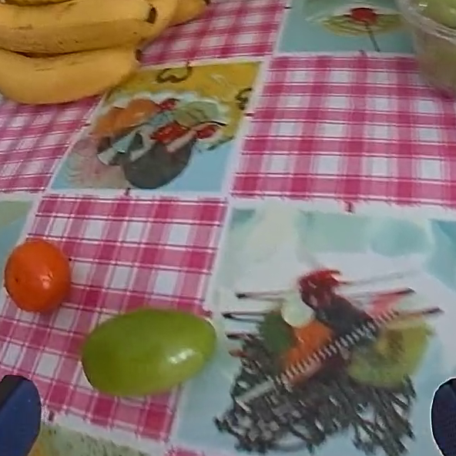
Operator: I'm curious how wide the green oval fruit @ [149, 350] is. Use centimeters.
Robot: Approximately 3.6cm.
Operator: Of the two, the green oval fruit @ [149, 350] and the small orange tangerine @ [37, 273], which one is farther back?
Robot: That's the small orange tangerine.
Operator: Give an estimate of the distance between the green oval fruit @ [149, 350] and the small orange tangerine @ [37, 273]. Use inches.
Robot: Roughly 3.1in in a straight line.
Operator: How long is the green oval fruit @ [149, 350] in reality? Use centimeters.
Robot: It measures roughly 5.8cm.
